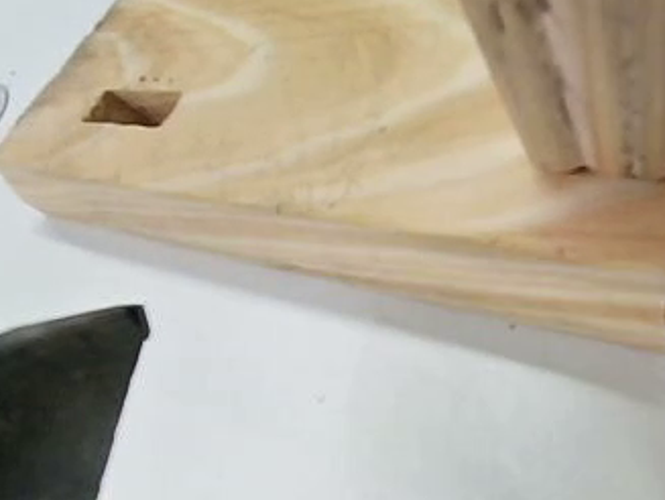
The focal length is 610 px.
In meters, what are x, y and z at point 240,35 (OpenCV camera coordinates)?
(-0.028, -0.066, 0.196)

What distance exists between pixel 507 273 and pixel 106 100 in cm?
15.4

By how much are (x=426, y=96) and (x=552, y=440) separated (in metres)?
0.080

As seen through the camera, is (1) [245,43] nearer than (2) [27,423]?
No

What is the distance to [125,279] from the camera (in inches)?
7.79

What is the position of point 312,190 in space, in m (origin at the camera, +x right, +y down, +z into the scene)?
(-0.004, -0.014, 0.142)

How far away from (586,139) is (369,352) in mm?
67

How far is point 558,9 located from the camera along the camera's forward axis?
85 millimetres

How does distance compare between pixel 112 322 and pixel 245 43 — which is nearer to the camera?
pixel 112 322

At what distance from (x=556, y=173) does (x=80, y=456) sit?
3.61 inches

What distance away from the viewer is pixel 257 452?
0.139 m

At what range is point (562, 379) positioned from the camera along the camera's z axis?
119mm

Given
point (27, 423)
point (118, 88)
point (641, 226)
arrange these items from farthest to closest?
point (118, 88) → point (641, 226) → point (27, 423)

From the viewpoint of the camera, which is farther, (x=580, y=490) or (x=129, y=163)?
(x=129, y=163)

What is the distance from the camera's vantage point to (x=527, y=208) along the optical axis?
0.114m

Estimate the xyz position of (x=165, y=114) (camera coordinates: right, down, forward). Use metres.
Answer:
(-0.052, -0.042, 0.201)

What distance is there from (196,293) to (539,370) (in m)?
0.100

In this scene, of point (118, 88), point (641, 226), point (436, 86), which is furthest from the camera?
point (118, 88)

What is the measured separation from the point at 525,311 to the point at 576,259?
0.079 ft

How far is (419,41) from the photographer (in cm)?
15.5

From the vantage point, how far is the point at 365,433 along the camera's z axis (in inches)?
5.13

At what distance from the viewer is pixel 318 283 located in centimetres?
16.1

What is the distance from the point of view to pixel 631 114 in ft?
0.309
